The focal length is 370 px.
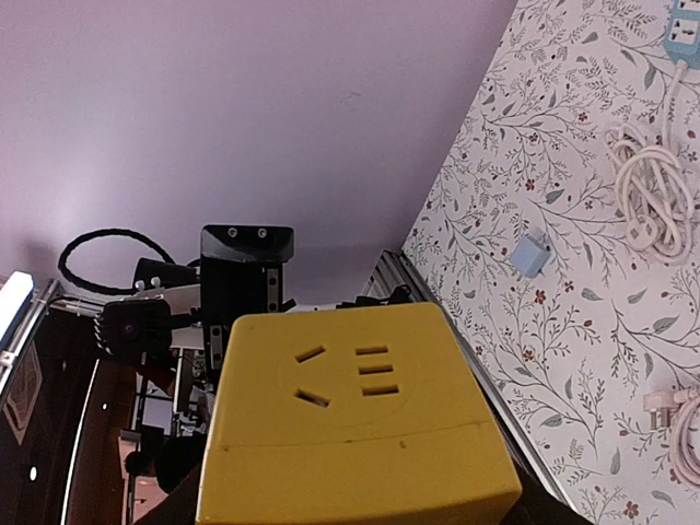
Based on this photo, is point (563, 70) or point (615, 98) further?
point (563, 70)

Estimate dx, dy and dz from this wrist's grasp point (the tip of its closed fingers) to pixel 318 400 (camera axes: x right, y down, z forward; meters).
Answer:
(-0.008, -0.024, -0.021)

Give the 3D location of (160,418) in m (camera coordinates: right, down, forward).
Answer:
(-2.071, 1.706, 3.435)

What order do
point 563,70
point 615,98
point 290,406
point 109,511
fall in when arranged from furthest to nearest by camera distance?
point 109,511 > point 563,70 > point 615,98 > point 290,406

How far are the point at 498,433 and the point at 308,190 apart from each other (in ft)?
2.262

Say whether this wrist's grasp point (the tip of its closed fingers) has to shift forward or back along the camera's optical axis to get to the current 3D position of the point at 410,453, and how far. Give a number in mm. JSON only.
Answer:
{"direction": "back", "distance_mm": 34}

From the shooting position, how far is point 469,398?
71mm

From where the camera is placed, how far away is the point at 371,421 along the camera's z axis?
0.066 metres

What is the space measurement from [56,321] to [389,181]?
4629 mm

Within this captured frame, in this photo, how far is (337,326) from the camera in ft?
0.300

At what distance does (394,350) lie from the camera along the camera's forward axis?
8.4cm

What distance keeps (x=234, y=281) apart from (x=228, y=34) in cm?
48.2

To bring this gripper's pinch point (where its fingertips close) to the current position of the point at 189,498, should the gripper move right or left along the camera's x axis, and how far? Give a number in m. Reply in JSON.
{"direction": "left", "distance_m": 0.032}

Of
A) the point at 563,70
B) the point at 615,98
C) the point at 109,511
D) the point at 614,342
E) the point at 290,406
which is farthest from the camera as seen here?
the point at 109,511

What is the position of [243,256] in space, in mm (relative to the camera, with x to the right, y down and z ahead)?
(-66, -2, 221)

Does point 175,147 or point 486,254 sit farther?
point 175,147

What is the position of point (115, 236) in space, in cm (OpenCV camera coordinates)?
(-47.4, -4.8, 64.7)

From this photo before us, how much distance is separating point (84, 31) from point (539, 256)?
784mm

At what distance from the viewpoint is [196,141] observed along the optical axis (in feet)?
1.994

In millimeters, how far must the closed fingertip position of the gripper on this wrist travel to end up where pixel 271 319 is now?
43

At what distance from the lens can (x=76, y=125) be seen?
0.516 m

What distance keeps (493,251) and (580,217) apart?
0.156m

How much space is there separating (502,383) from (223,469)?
0.484 m

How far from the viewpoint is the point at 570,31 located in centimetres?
43.3

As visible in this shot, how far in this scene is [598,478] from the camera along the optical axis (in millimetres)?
295

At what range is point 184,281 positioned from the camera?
1.026ft

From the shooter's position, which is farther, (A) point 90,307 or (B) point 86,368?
(B) point 86,368
